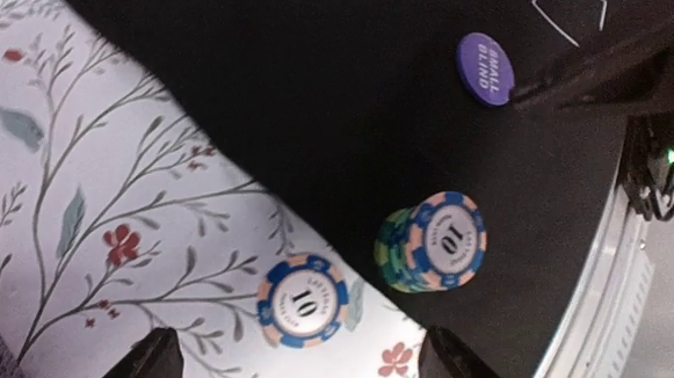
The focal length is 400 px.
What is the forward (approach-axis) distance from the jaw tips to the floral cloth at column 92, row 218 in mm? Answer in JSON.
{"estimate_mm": 49}

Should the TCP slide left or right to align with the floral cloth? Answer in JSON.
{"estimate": "left"}

